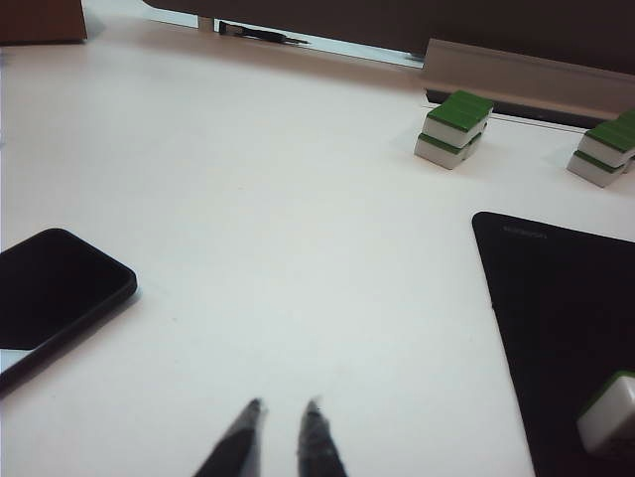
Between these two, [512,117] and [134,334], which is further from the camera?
[512,117]

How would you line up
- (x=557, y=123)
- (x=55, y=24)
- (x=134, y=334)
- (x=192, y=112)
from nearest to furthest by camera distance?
(x=134, y=334) → (x=192, y=112) → (x=55, y=24) → (x=557, y=123)

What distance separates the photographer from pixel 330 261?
0.314 meters

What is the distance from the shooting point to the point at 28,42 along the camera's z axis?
53.0 centimetres

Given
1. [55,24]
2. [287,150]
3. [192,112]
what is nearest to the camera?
[287,150]

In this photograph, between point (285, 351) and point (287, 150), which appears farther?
point (287, 150)

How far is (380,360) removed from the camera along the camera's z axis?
0.255 meters

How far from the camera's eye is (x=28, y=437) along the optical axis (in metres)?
0.194

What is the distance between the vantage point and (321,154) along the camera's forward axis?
0.436 m

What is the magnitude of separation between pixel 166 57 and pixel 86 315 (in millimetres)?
439

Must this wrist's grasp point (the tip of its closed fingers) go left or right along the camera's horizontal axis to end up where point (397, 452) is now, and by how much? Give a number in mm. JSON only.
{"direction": "right", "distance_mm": 43}

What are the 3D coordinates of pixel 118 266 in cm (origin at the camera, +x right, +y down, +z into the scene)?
(-11.9, 1.6, 26.0)

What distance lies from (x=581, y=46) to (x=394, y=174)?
1.436ft

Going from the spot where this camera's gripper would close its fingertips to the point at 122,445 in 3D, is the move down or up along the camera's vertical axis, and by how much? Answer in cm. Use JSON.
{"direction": "down", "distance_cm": 5.2}

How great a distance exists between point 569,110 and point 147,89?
0.580 m

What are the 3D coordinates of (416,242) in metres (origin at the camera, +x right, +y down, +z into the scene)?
(0.070, 0.003, 0.348)

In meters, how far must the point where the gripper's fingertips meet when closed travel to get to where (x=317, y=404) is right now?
0.140

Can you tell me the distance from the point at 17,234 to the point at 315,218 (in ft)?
0.653

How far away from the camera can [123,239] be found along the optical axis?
299mm

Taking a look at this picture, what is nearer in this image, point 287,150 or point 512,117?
point 287,150

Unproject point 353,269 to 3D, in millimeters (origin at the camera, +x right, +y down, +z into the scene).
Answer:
(19, 21, 311)

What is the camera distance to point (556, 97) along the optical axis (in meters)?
0.677

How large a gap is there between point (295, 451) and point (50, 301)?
14.8 centimetres

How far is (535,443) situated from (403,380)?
2.77 inches

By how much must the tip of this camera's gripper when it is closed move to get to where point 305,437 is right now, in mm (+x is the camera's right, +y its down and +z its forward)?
(-1, 56, 119)

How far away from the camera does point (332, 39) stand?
67.5 centimetres

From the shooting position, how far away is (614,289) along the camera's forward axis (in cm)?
33.4
